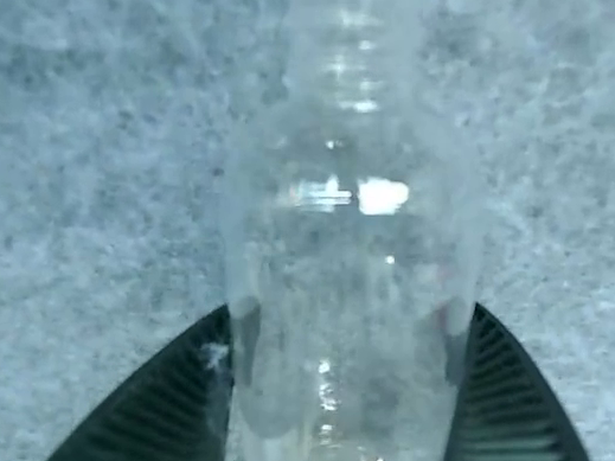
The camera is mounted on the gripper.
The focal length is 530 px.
measured distance the spot at [512, 181] to the held bottle located at [352, 241] (millimetres):
33
camera-to-spot at [158, 29] distance (millimetres):
95
sensor-to-held bottle located at [352, 241] distance (millimetres):
105
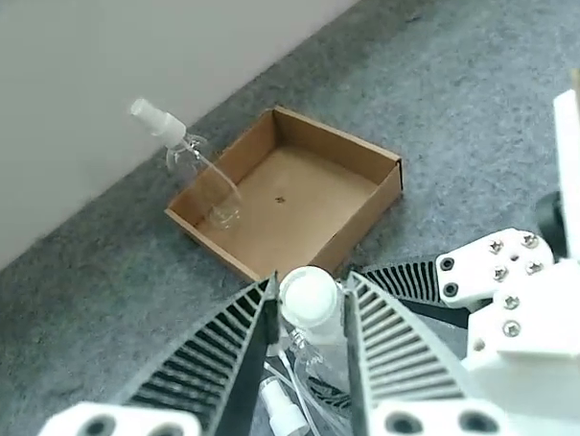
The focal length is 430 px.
measured distance the spot at [135, 27] to the white mount located at [525, 323] (millimetres):
448
camera-to-white mount located at [525, 323] distance (millimetres):
114
sensor-to-spot at [135, 27] distance (millimetres):
439
